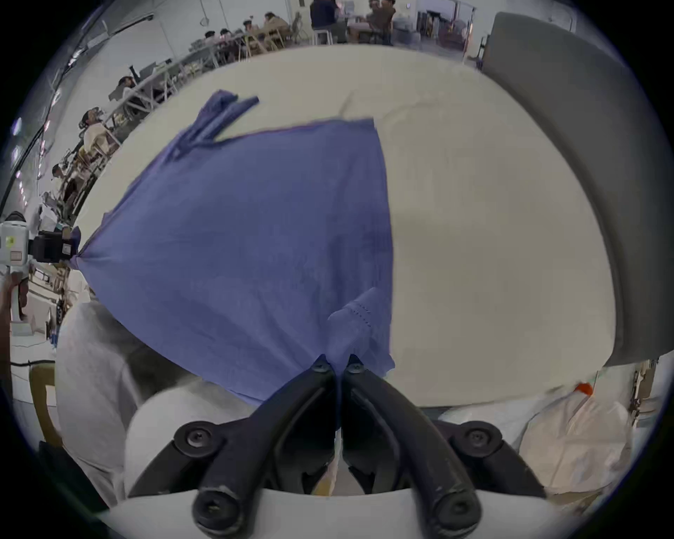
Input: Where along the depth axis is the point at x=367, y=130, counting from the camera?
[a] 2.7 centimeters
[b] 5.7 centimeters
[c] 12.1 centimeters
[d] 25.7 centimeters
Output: [d] 25.7 centimeters
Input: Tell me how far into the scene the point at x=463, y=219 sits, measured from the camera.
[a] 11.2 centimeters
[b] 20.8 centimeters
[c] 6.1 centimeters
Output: [b] 20.8 centimeters
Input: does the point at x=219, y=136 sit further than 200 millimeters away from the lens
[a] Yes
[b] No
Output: [a] Yes
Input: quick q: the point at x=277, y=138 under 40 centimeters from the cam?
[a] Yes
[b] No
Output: [a] Yes
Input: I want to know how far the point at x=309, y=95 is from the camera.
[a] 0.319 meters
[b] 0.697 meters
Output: [a] 0.319 meters
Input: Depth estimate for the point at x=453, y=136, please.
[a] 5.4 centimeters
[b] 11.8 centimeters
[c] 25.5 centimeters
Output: [c] 25.5 centimeters
